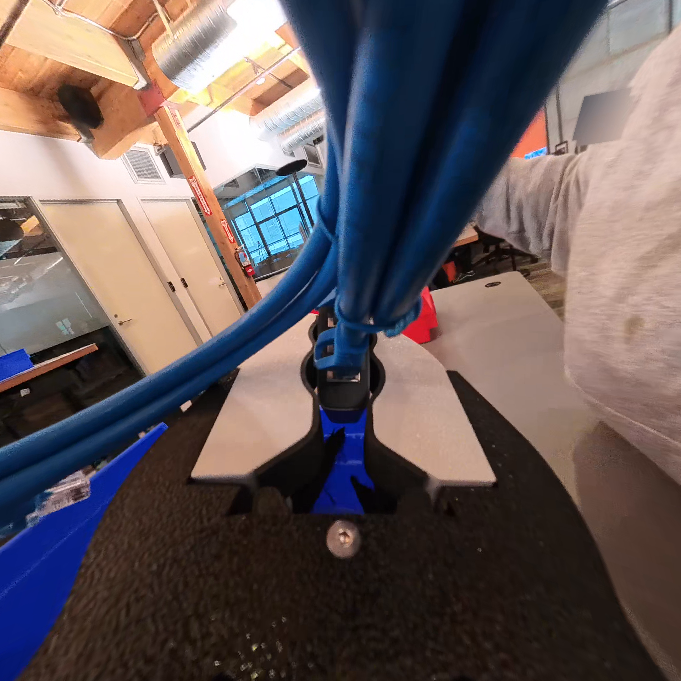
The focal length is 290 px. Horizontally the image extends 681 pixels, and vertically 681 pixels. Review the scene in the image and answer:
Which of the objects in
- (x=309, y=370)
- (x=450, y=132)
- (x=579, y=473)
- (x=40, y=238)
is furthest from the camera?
(x=40, y=238)

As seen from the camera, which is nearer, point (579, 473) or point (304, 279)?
point (304, 279)

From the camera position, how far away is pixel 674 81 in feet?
0.572

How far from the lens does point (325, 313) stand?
0.343 ft

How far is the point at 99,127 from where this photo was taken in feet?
11.549

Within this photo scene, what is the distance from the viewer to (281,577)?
0.045m

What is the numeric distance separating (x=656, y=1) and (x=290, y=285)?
285.42 inches

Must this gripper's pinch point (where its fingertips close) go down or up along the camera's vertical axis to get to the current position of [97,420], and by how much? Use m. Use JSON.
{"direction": "down", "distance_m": 0.028}

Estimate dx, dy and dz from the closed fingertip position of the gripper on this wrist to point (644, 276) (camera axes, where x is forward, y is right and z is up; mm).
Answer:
(23, 178, 28)

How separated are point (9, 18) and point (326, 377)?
11.264ft

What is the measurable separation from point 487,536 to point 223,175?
5.792 m

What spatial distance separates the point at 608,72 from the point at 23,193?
7743 millimetres

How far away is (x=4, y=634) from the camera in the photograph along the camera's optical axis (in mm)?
196

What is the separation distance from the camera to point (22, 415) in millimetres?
2818

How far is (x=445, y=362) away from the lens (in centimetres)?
43.4

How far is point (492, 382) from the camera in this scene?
1.155 ft

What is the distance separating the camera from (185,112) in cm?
427.9

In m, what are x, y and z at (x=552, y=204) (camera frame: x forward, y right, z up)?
(0.388, 0.289, 0.185)

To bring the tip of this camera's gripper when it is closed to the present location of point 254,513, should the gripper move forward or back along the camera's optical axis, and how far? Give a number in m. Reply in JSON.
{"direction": "back", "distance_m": 0.086}

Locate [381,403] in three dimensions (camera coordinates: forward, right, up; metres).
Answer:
(0.082, 0.012, -0.018)

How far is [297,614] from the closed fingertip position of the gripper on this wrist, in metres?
0.114

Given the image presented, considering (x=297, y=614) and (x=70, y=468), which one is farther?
(x=70, y=468)

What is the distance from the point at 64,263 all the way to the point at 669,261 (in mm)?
4644

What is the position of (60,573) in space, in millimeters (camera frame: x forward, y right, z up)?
(225, -220, -184)

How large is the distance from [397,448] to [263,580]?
37mm

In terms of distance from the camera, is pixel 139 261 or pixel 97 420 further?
pixel 139 261

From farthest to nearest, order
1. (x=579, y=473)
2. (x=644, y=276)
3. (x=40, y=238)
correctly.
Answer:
(x=40, y=238) > (x=579, y=473) > (x=644, y=276)
